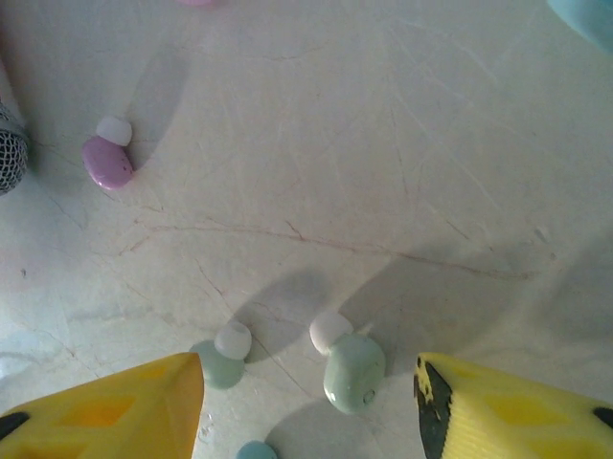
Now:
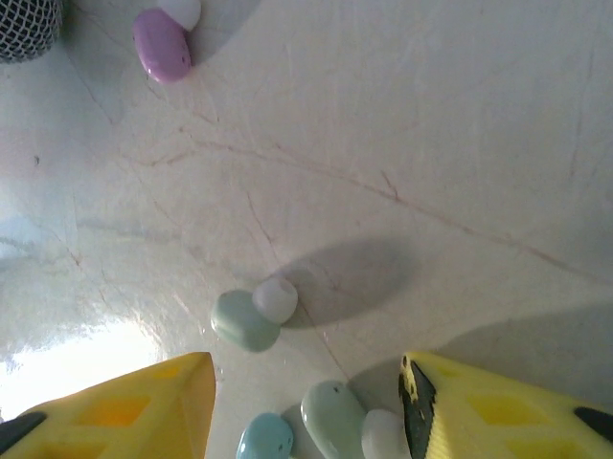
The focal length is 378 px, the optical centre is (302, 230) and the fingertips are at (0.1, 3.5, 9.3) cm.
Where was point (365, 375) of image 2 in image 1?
[316, 385]
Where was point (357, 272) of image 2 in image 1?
[290, 302]
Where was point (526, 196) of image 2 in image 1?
[383, 215]
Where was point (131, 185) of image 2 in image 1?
[106, 275]
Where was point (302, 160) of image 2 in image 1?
[229, 225]
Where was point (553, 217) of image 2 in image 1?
[404, 226]
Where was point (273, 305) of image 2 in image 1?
[231, 345]
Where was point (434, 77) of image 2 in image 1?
[301, 145]
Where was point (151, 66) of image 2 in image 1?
[101, 179]
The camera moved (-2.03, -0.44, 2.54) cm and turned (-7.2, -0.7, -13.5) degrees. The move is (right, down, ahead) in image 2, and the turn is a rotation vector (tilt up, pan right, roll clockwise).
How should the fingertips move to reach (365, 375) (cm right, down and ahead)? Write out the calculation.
Same point in image 1: (316, 385)
Lens distortion: small
Corrected for the turn = (316, 385) rotated by (7.2, 0.7, 13.5) degrees = (290, 332)
Shift in x = 290 - 365 = -75 px
Pixels from centre = 290 - 302 = -12 px
Depth = (focal length × move right - pixels from centre × move ahead) / shift = (378 × (-2.03) - (-12) × 2.54) / (-75) = (-767.34 - (-30.48)) / (-75) = -736.86 / (-75) = 9.8 cm
Right of the camera = (x - centre x) × depth / focal length = (365 - 302) × 9.8 / 378 = 1.6 cm
Down from the camera = (y - centre y) × depth / focal length = (375 - 230) × 9.8 / 378 = 3.8 cm
Offset = (right, down, depth) - fingertips = (1.6, 3.8, 9.8) - (0.1, 3.5, 9.3) = (1.5, 0.3, 0.5) cm
Between the fingers? yes
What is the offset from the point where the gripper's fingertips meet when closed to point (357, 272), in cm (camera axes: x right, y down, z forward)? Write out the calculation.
Same point in image 1: (290, 302)
Lens distortion: small
Corrected for the turn = (290, 302) rotated by (7.2, 0.7, 13.5) degrees = (284, 250)
Shift in x = 284 - 357 = -73 px
Pixels from centre = 284 - 302 = -18 px
Depth = (focal length × move right - pixels from centre × move ahead) / shift = (378 × (-2.03) - (-18) × 2.54) / (-73) = (-767.34 - (-45.72)) / (-73) = -721.62 / (-73) = 9.9 cm
Right of the camera = (x - centre x) × depth / focal length = (357 - 302) × 9.9 / 378 = 1.4 cm
Down from the camera = (y - centre y) × depth / focal length = (272 - 230) × 9.9 / 378 = 1.1 cm
Offset = (right, down, depth) - fingertips = (1.4, 1.1, 9.9) - (0.1, 3.5, 9.3) = (1.3, -2.4, 0.6) cm
Between the fingers? no
